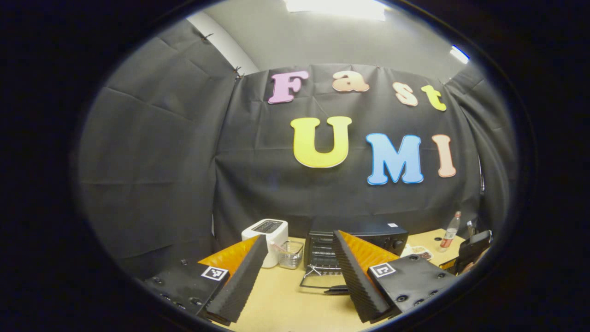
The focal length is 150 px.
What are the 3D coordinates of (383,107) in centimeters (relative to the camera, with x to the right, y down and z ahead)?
(56.5, -44.3, 74.3)

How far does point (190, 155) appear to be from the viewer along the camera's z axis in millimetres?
717

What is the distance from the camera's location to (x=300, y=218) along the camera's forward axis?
0.771 m

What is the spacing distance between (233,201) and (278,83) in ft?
3.544

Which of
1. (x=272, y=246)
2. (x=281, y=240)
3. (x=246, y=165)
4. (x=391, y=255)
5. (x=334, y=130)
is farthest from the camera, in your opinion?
(x=246, y=165)

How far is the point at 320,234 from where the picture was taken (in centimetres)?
41.7

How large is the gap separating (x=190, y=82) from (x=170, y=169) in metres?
0.683

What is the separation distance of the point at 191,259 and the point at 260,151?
897 millimetres

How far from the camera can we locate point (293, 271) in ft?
1.398

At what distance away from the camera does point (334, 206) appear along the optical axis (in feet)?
2.414

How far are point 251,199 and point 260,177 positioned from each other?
0.170 m

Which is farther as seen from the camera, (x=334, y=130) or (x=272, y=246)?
(x=334, y=130)

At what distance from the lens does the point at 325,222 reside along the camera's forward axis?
1.718 feet

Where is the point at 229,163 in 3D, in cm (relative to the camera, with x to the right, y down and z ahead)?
(-44.5, -3.7, 92.6)

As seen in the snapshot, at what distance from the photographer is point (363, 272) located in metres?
0.064

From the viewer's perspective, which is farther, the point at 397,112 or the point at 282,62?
the point at 282,62

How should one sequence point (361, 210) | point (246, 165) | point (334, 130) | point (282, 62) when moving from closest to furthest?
point (361, 210)
point (334, 130)
point (246, 165)
point (282, 62)

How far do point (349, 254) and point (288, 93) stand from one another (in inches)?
44.40

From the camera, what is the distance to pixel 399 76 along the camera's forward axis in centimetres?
72.9

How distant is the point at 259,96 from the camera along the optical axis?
1.004 meters

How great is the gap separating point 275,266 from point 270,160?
0.638 metres

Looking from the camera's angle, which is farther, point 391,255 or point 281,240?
point 281,240

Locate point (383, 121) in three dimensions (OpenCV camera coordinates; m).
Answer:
(0.531, -0.323, 0.734)
